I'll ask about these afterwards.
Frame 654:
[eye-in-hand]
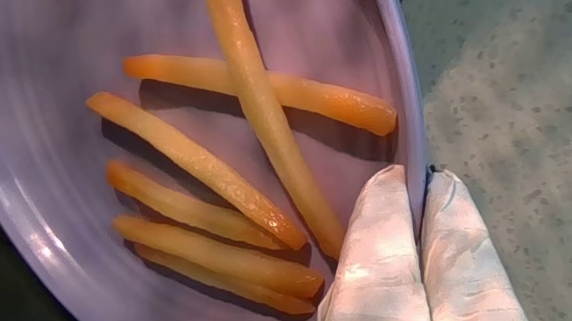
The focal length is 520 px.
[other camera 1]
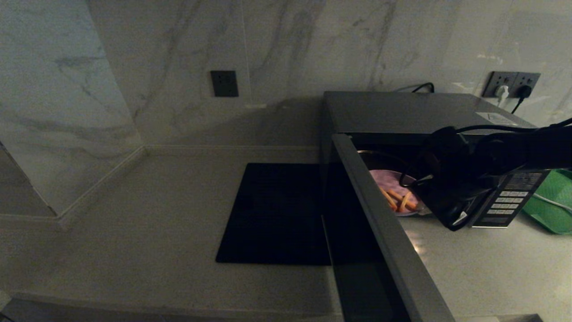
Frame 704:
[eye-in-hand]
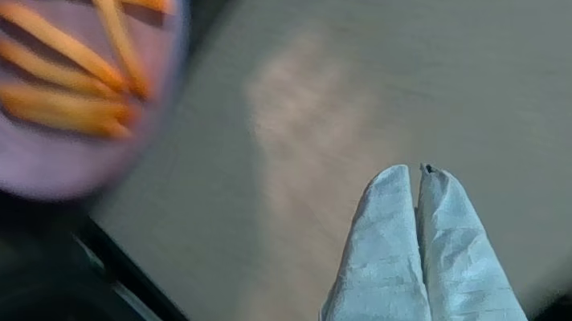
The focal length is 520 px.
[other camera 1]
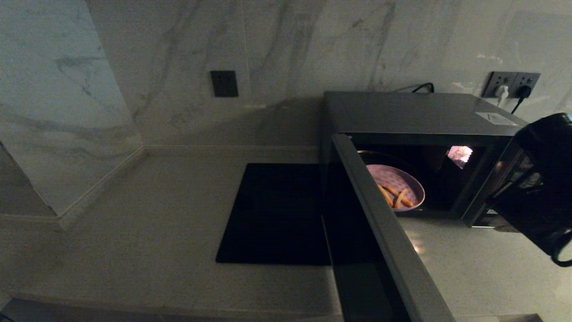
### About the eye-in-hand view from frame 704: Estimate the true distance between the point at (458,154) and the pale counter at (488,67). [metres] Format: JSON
{"value_m": 0.049}

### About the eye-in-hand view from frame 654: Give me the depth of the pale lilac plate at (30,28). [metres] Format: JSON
{"value_m": 0.203}

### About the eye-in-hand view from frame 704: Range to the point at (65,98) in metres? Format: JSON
{"value_m": 0.328}

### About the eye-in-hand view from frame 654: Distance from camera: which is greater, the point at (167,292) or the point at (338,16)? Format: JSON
{"value": "point at (167,292)"}

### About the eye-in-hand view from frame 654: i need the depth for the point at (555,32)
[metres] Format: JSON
{"value_m": 0.180}

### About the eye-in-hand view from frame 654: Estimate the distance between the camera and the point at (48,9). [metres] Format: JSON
{"value_m": 0.199}

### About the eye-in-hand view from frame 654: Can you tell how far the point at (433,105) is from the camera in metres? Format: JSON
{"value_m": 0.216}

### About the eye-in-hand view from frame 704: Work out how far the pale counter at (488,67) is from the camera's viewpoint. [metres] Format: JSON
{"value_m": 0.269}

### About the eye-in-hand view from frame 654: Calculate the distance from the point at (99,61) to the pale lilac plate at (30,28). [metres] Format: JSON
{"value_m": 0.026}

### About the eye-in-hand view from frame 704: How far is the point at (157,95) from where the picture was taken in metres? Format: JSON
{"value_m": 0.302}

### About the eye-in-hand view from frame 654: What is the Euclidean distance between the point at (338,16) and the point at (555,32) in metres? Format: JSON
{"value_m": 0.094}

